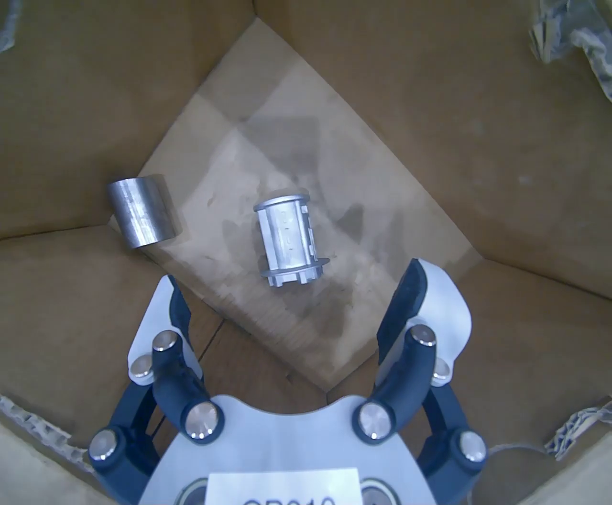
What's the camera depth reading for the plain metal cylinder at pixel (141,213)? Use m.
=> From the lens, the plain metal cylinder at pixel (141,213) is about 0.181 m away.
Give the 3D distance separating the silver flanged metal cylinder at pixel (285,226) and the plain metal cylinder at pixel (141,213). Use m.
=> A straight line from the silver flanged metal cylinder at pixel (285,226) to the plain metal cylinder at pixel (141,213) would be 0.117 m long.
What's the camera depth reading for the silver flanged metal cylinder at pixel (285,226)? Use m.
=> From the lens, the silver flanged metal cylinder at pixel (285,226) is about 0.171 m away.
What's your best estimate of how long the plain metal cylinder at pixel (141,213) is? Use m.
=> End to end, the plain metal cylinder at pixel (141,213) spans about 0.055 m.
